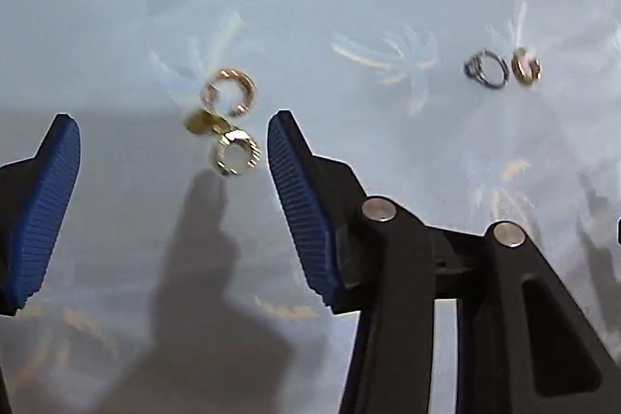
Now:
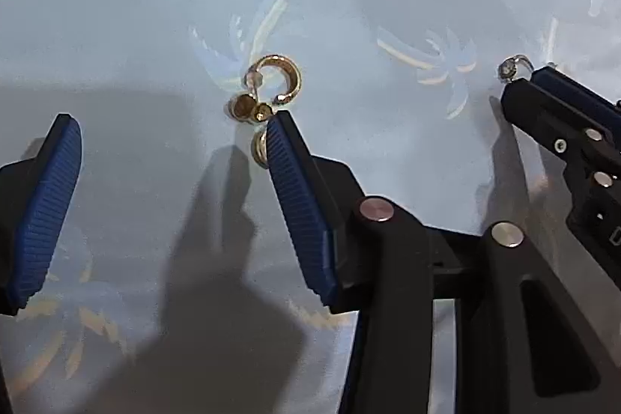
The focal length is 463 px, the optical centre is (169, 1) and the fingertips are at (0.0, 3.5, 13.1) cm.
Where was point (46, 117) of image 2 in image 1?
[43, 124]
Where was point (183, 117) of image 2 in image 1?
[147, 134]
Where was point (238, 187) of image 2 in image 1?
[203, 199]
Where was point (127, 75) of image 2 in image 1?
[95, 101]
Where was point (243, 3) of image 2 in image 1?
[201, 23]
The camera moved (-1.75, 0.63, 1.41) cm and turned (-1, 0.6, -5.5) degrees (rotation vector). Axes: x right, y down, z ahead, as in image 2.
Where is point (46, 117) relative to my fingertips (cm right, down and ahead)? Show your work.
Match in image 1: (43, 124)
Lens distortion: too large to triangulate
Depth: about 13.6 cm
Right of the camera: about -3.8 cm
Down from the camera: about 3.6 cm
Offset = (right, down, depth) - fingertips = (-3.8, 3.6, 13.6) - (0.0, 3.5, 13.1) = (-3.8, 0.1, 0.5) cm
Between the fingers? maybe
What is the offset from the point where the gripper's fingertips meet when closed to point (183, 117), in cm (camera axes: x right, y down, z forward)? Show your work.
Match in image 1: (147, 134)
Lens distortion: small
Corrected for the turn = (147, 134) rotated by (1, -0.6, 5.5) degrees = (130, 122)
Parallax in x = 130 - 183 = -53 px
Pixels from centre = 130 - 169 = -39 px
Depth = (focal length * move right - pixels from centre * move ahead) / parallax = (463 * (-1.75) - (-39) * 1.41) / (-53) = (-810.25 - (-54.99)) / (-53) = -755.26 / (-53) = 14.3 cm
Right of the camera = (x - centre x) * depth / focal length = (183 - 169) * 14.3 / 463 = 0.4 cm
Down from the camera = (y - centre y) * depth / focal length = (117 - 1) * 14.3 / 463 = 3.6 cm
Offset = (right, down, depth) - fingertips = (0.4, 3.6, 14.3) - (0.0, 3.5, 13.1) = (0.4, 0.1, 1.2) cm
Between the fingers? maybe
